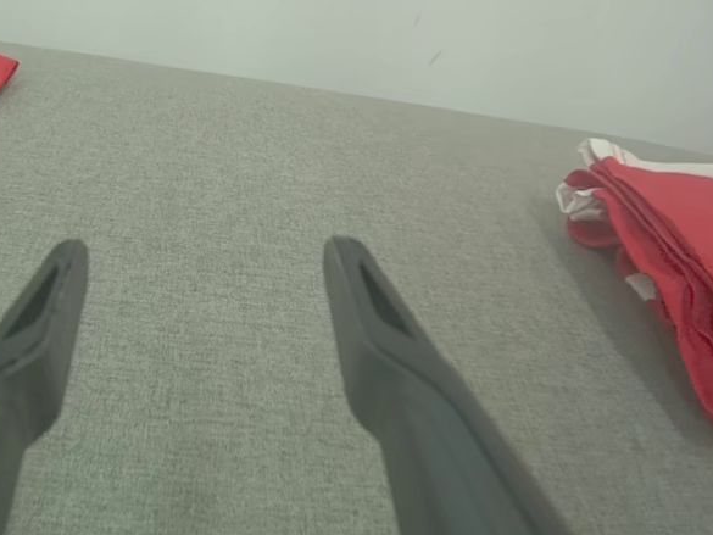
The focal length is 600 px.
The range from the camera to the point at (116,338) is 208mm.
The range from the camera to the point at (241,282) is 249mm.
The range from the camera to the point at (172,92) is 388mm.
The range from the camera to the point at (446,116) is 486mm.
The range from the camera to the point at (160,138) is 321mm.
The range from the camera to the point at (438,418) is 78mm.
